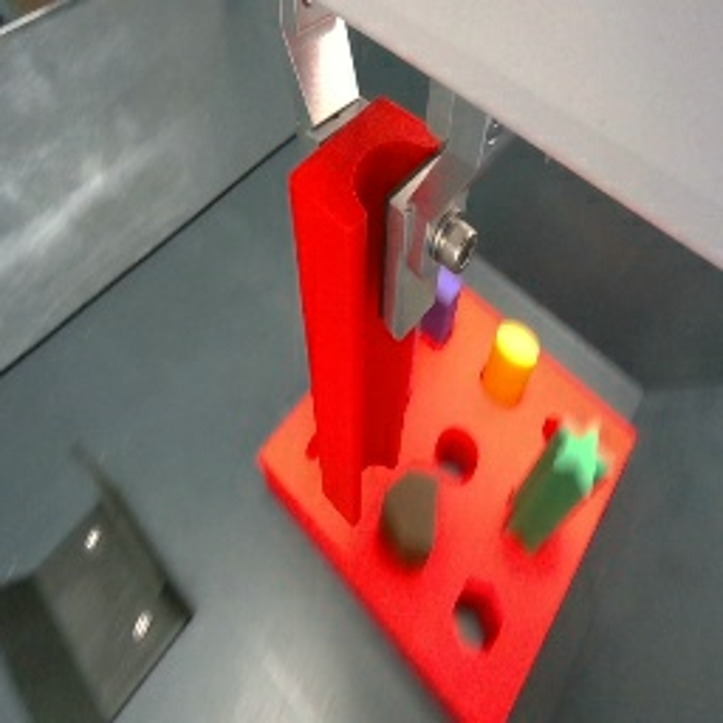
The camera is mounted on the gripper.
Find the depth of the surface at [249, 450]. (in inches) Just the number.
16.6
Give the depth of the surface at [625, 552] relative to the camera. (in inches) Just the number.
13.7
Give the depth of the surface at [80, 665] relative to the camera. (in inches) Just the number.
13.3
